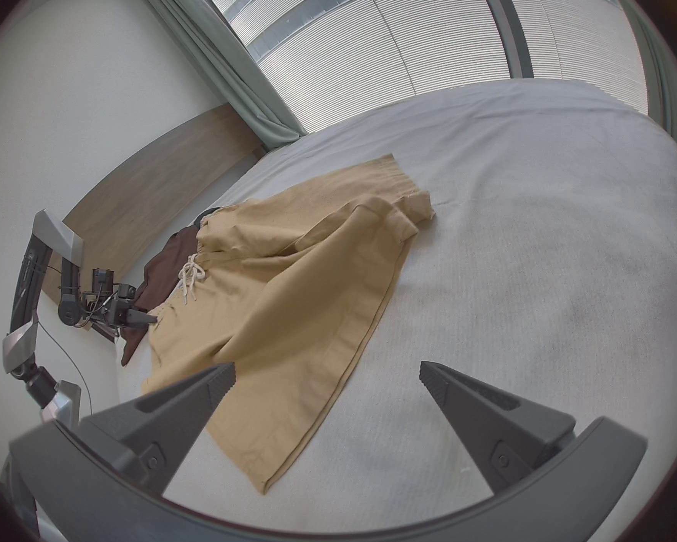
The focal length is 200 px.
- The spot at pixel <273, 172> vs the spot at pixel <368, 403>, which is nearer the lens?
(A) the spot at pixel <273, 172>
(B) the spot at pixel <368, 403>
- B
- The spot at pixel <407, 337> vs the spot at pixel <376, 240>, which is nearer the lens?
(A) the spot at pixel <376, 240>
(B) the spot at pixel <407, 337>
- B
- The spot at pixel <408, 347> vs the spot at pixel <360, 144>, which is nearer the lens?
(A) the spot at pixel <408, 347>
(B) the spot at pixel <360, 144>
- A
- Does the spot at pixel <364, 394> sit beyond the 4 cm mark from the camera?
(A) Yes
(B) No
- A
